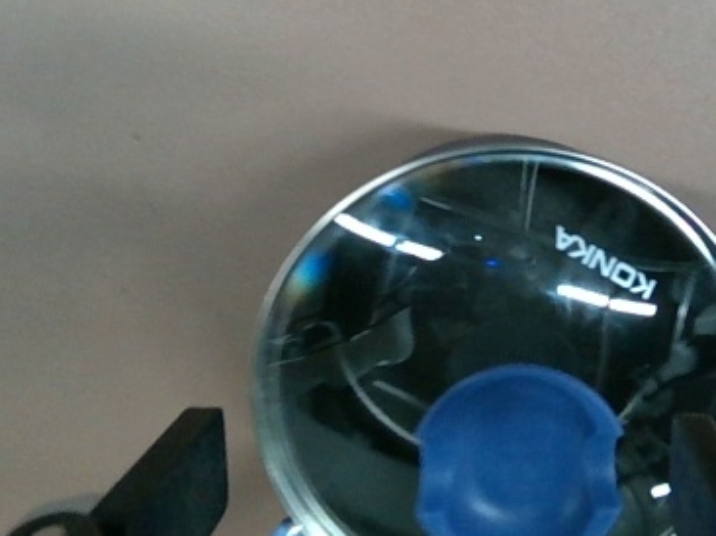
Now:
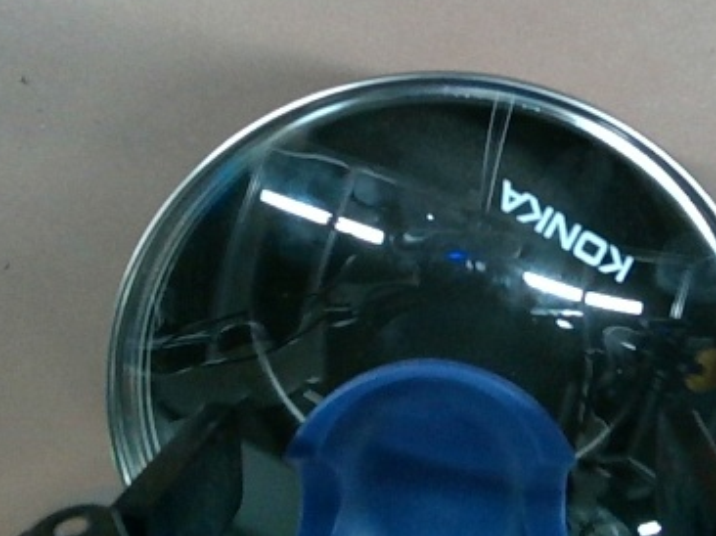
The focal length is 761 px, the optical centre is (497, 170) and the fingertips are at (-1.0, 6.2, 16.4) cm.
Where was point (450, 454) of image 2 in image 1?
[532, 430]
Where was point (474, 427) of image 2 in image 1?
[550, 411]
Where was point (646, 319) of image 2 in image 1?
[664, 324]
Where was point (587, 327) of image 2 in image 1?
[622, 334]
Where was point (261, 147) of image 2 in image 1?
[369, 202]
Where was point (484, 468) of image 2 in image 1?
[557, 440]
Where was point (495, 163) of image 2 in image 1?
[551, 212]
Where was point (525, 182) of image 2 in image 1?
[573, 227]
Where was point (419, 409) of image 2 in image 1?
[511, 399]
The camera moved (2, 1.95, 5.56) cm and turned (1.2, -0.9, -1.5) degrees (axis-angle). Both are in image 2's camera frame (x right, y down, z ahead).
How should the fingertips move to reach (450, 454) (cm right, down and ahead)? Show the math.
In image 1: (532, 430)
Lens distortion: small
With the camera's turn undone = (532, 430) rotated by (-1.2, 0.9, 1.5) degrees = (537, 449)
Parallax in x = 537 - 450 = 87 px
Pixels from centre = 537 - 497 = 40 px
Depth = (focal length * move right - pixels from centre * move ahead) / parallax = (761 * 2 - 40 * 5.56) / 87 = (1522 - 222.4) / 87 = 1299.6 / 87 = 14.9 cm
Right of the camera = (x - centre x) * depth / focal length = (450 - 497) * 14.9 / 761 = -0.9 cm
Down from the camera = (y - centre y) * depth / focal length = (454 - 170) * 14.9 / 761 = 5.6 cm
Offset = (right, down, depth) - fingertips = (-0.9, 5.6, 14.9) - (-1.0, 6.2, 16.4) = (0.1, -0.6, -1.5) cm
Would the fingertips close on that exact spot? yes
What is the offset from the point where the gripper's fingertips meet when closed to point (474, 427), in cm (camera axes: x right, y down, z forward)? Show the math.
In image 1: (550, 411)
Lens distortion: small
With the camera's turn undone = (550, 411) rotated by (-1.2, 0.9, 1.5) degrees = (556, 430)
Parallax in x = 556 - 474 = 82 px
Pixels from centre = 556 - 497 = 59 px
Depth = (focal length * move right - pixels from centre * move ahead) / parallax = (761 * 2 - 59 * 5.56) / 82 = (1522 - 328.04) / 82 = 1193.96 / 82 = 14.6 cm
Right of the camera = (x - centre x) * depth / focal length = (474 - 497) * 14.6 / 761 = -0.4 cm
Down from the camera = (y - centre y) * depth / focal length = (427 - 170) * 14.6 / 761 = 4.9 cm
Offset = (right, down, depth) - fingertips = (-0.4, 4.9, 14.6) - (-1.0, 6.2, 16.4) = (0.6, -1.3, -1.8) cm
Would the fingertips close on that exact spot? maybe
